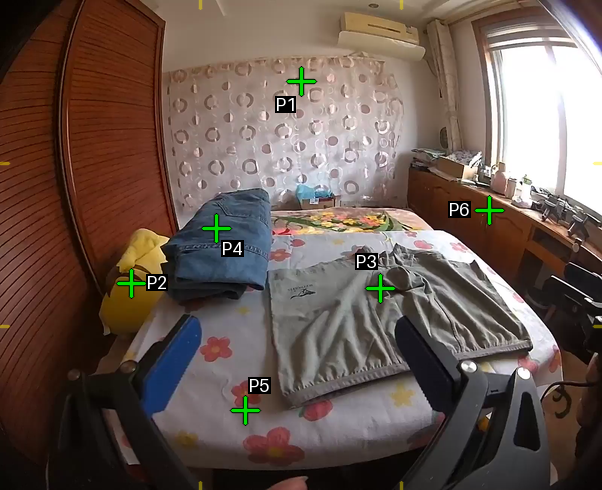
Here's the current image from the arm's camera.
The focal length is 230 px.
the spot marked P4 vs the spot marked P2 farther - The spot marked P2.
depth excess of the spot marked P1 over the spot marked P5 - 1487 millimeters.
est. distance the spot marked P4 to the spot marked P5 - 283 millimeters.
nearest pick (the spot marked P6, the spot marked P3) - The spot marked P3.
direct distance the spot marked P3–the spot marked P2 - 588 millimeters.
